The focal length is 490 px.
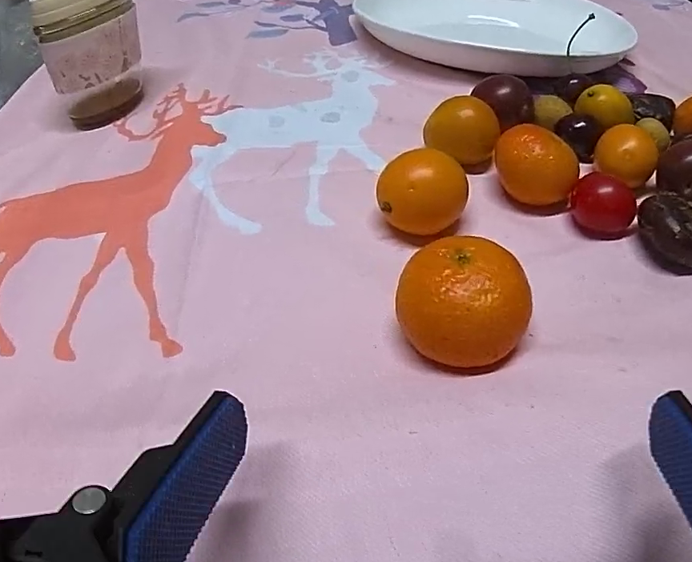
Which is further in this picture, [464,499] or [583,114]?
[583,114]

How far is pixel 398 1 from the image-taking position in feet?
1.43

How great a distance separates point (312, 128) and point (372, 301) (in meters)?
0.14

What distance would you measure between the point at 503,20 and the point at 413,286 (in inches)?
15.79

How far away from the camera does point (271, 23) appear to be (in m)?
0.46

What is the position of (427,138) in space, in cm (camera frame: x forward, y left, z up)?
(25.1, -4.2, 7.5)

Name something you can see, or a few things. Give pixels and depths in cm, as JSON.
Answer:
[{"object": "white oval plate", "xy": [492, 24], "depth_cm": 41.9}, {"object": "red tomato", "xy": [602, 205], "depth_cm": 19.4}, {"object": "pink deer-print tablecloth", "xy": [291, 453], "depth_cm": 14.4}, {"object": "lidded cup", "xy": [86, 35], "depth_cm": 27.7}]

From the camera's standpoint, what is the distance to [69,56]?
0.926 feet

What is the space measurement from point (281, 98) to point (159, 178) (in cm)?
10.8

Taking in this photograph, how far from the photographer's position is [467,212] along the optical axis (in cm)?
22.4

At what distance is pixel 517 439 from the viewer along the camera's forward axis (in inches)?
5.29

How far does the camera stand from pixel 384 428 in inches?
5.75

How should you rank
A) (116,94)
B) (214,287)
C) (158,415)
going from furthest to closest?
(116,94)
(214,287)
(158,415)

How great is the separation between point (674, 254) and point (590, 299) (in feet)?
0.15

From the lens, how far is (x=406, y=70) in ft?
1.13

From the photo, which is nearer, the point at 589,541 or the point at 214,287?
the point at 589,541

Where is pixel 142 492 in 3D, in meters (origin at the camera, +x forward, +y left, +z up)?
(0.079, 0.039, -0.038)

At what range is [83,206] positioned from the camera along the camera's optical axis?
0.25 metres
